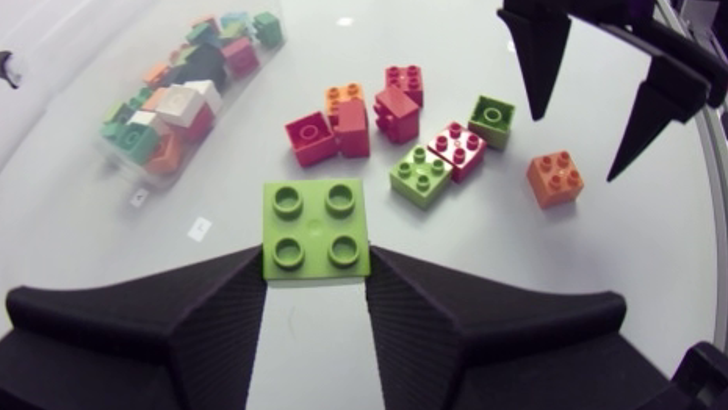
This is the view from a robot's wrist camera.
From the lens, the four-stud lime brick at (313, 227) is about 0.10 m away.
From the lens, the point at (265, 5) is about 0.31 m away.
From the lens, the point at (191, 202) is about 0.27 m away.
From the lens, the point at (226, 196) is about 0.27 m away.
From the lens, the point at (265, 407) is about 0.19 m away.
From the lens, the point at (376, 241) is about 0.24 m away.
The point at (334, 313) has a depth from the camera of 0.21 m.
